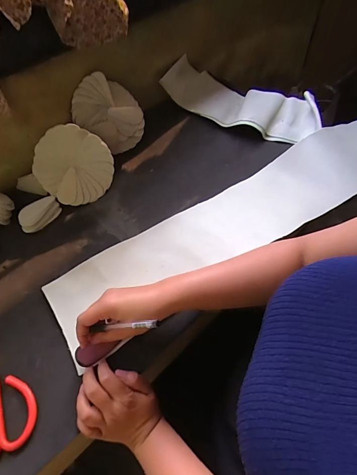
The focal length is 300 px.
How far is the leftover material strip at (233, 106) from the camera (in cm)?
69.4
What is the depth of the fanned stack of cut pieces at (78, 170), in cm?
53.8
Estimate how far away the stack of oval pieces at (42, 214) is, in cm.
54.9
